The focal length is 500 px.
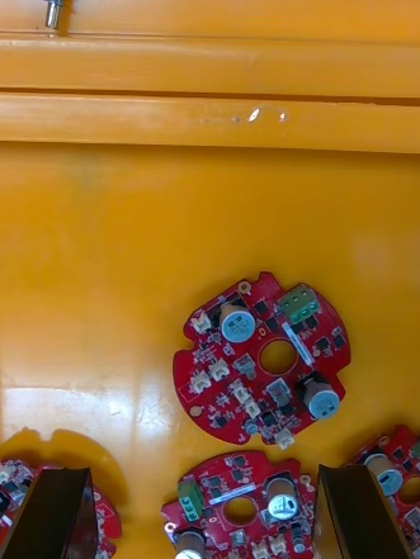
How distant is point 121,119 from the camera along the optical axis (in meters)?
0.154

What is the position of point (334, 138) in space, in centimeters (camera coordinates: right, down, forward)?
(4.0, -4.6, 15.8)

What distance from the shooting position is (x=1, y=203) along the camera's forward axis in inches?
8.89

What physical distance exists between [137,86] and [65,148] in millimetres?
78

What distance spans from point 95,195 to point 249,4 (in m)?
0.105

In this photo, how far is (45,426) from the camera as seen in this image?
0.276 metres

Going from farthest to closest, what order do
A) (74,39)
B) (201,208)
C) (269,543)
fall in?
(269,543) → (201,208) → (74,39)

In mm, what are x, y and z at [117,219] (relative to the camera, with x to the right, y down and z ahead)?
(-43, -28, 230)

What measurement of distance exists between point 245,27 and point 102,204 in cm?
9.9

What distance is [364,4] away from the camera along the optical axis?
0.199 metres

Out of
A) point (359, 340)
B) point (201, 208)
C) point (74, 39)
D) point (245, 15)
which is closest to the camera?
point (74, 39)

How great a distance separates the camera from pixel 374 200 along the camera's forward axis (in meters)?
0.231

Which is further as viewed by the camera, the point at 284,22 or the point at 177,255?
the point at 177,255

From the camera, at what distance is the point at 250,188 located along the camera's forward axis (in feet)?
0.743

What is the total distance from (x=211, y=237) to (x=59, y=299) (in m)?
0.081

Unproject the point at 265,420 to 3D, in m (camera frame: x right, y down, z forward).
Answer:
(0.029, 0.072, 0.260)

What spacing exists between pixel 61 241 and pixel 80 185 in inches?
1.14

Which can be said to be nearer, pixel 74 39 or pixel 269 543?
pixel 74 39

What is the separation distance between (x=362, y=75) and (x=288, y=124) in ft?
0.089

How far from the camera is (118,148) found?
0.713 feet

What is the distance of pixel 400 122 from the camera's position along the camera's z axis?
0.157 m

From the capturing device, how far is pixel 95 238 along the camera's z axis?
234mm
